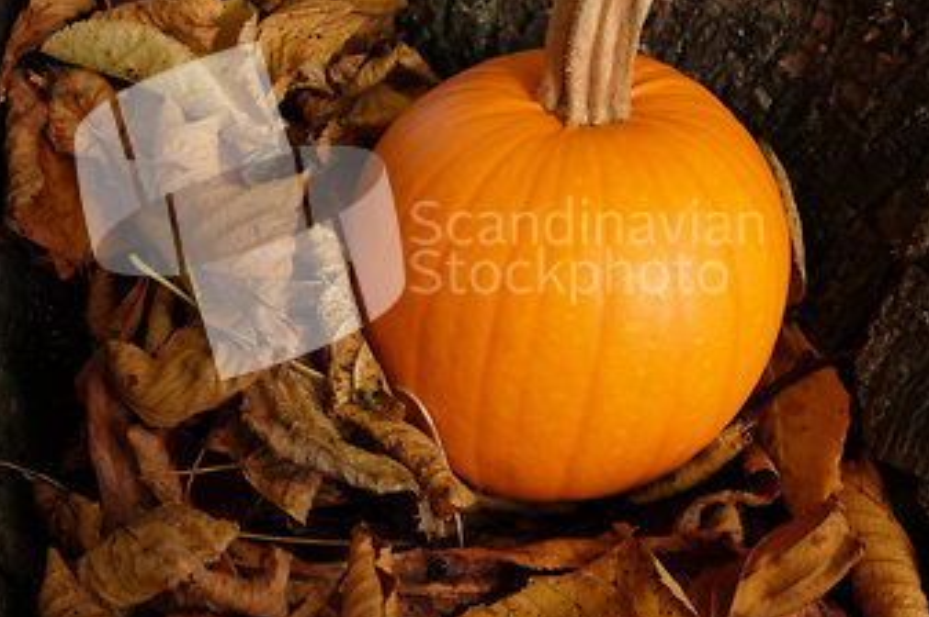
1. Figure out the length of the dry autumn leaf @ x=42, y=183. Roughly is fine. Write numbers in words.
Seven centimetres.
2. What's the distance from my viewpoint to the yellow leaf @ x=886, y=560? Roughly is fine. Write numbers in words.
Forty-three centimetres.
3. Looking at this photo, what's the depth of the orange pumpkin @ x=583, y=252? Roughly is fine. Write numbers in words.
Thirty-nine centimetres.
4. Can you tell how far the dry autumn leaf @ x=42, y=183 is from the camera? Roughly is fine. Write numbers in words.
Forty-one centimetres.
